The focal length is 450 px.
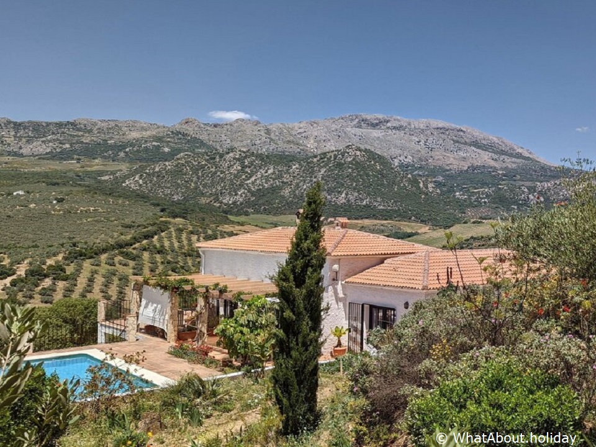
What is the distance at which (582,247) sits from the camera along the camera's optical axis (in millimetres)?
8805

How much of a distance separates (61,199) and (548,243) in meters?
70.5

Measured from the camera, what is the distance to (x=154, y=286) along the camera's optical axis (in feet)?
60.4

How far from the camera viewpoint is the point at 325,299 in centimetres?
1769

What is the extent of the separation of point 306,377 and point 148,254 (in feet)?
131

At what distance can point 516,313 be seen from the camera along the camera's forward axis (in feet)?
30.3

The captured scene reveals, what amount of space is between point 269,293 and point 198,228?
1767 inches

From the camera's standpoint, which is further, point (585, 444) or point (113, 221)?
point (113, 221)

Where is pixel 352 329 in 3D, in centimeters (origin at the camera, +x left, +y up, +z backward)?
(-208, -405, -1741)

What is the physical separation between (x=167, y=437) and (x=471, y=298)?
7.44 m

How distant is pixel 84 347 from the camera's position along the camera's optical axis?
18562 mm

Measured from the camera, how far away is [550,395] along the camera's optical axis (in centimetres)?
613

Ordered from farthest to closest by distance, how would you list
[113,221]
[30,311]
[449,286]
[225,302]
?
[113,221], [225,302], [449,286], [30,311]

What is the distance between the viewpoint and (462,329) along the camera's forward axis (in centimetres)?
943

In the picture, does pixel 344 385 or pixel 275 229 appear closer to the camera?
pixel 344 385

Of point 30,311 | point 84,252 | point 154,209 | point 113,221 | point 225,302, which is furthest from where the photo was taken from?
point 154,209

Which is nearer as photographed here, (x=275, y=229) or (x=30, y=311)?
(x=30, y=311)

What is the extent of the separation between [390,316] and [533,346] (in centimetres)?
885

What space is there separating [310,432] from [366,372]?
1761 millimetres

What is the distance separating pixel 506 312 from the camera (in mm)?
9359

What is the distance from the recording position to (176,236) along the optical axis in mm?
54844

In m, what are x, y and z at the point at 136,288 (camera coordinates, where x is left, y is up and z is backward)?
(7.45, -3.02, -20.95)

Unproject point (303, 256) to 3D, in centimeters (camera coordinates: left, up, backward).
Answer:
(-12, -72, -1002)
